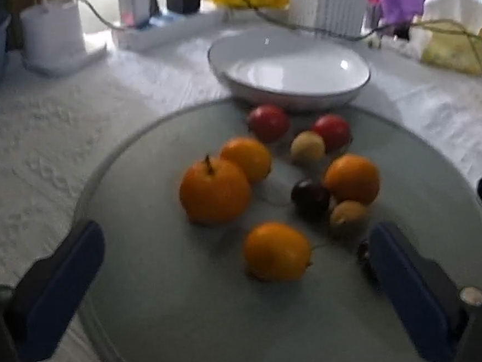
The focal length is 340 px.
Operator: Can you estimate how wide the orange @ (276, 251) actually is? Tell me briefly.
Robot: Looks like 38 millimetres.
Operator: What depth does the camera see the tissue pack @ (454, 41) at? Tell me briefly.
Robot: 426 millimetres, roughly.
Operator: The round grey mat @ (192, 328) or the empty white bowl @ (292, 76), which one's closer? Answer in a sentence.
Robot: It's the round grey mat.
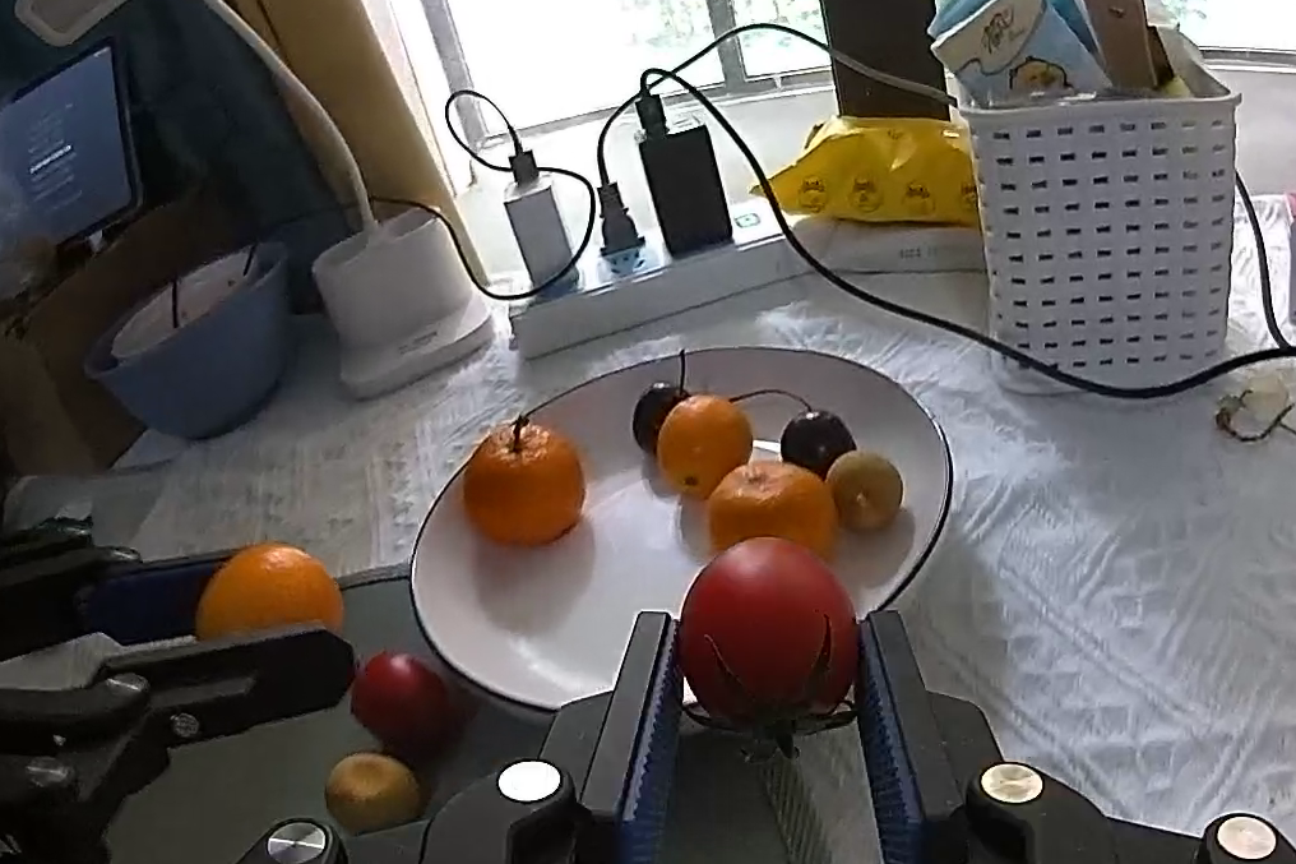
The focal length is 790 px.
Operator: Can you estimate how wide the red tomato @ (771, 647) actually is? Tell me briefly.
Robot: Looks like 27 millimetres.
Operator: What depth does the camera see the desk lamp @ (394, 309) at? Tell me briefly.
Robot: 442 millimetres, roughly.
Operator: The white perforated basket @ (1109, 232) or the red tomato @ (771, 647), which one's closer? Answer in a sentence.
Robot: It's the red tomato.
